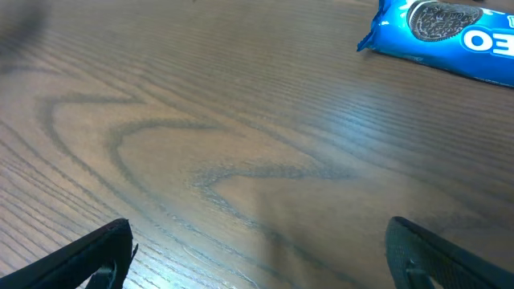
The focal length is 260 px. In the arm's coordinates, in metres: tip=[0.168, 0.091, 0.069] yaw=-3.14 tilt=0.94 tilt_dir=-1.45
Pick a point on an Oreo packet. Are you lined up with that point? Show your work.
Oreo packet: at (452, 36)
Where the gripper would land, going straight down: (274, 259)
Gap right in the image ≈ 0.134 m
Gap up in the image ≈ 0.142 m
Image right, in the arm's axes = (cos(yaw), sin(yaw)) = (cos(-3.14), sin(-3.14)) = (-1.000, -0.002)
Image up, in the arm's axes = (-sin(yaw), cos(yaw)) = (0.002, -1.000)
Move = gap right · image right + gap up · image up = 0.134 · (-1.000, -0.002) + 0.142 · (0.002, -1.000) = (-0.134, -0.142) m
New position = tip + move = (0.168, 0.091) + (-0.134, -0.142) = (0.034, -0.051) m
Length of the move = √((-0.134)² + (-0.142)²) = 0.195 m
Lined up (within 0.02 m)? 0.195 ≥ 0.02, so no
